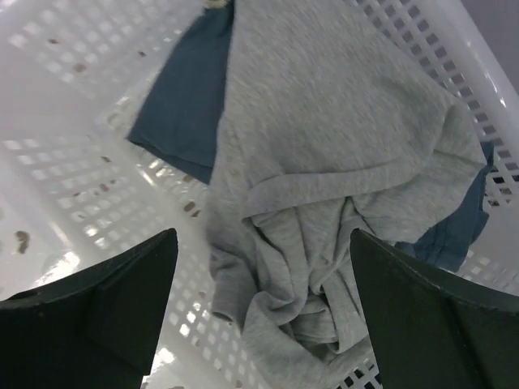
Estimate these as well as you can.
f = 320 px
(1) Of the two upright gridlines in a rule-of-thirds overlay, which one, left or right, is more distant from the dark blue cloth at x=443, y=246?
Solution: Left
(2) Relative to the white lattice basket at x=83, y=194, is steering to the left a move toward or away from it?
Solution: Toward
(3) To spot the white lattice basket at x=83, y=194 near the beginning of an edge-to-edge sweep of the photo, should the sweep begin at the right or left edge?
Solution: Left
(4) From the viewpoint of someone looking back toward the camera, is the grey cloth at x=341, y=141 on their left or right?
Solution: Left
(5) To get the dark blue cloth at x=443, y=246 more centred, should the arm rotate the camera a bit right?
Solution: Yes
